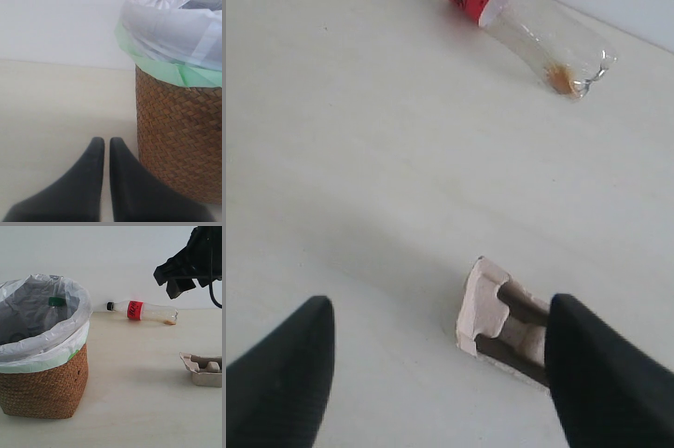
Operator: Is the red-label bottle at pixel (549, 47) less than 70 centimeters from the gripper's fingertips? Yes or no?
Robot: Yes.
